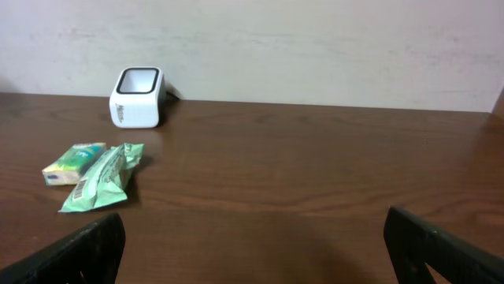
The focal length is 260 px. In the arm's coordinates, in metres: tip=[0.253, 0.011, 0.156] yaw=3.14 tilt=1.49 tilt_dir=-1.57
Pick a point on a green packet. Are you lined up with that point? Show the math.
Green packet: at (98, 190)
Where the gripper would land, going straight down: below the picture
Gap right in the picture ≈ -0.176 m
Gap up in the picture ≈ 0.165 m
Picture right, in the arm's axes = (cos(yaw), sin(yaw)) = (cos(3.14), sin(3.14)) = (-1.000, 0.002)
Picture up, in the arm's axes = (-sin(yaw), cos(yaw)) = (-0.002, -1.000)
Move = gap right · picture right + gap up · picture up = -0.176 · (-1.000, 0.002) + 0.165 · (-0.002, -1.000) = (0.176, -0.165) m
Target = tip + move = (0.253, 0.011) + (0.176, -0.165) = (0.429, -0.154) m
Length of the move = √(0.176² + (-0.165)²) = 0.241 m
Lined up (within 0.02 m)? 0.241 ≥ 0.02, so no
